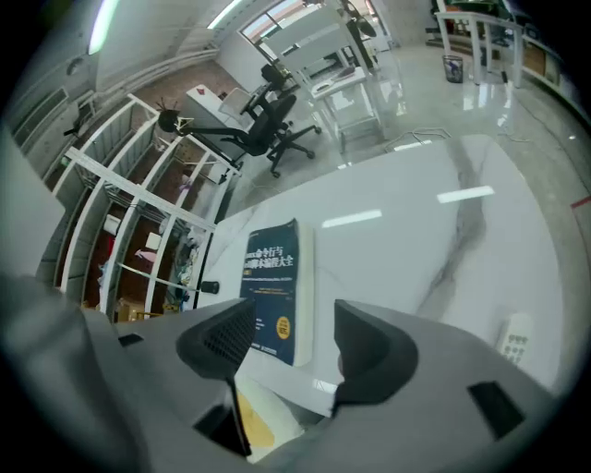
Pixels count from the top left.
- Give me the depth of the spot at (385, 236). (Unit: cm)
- 20.4 cm
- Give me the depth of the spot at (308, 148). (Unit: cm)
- 119.4 cm
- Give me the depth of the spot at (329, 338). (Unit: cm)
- 19.9 cm
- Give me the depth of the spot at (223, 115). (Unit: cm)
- 179.8 cm
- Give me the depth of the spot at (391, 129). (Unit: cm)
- 75.5 cm
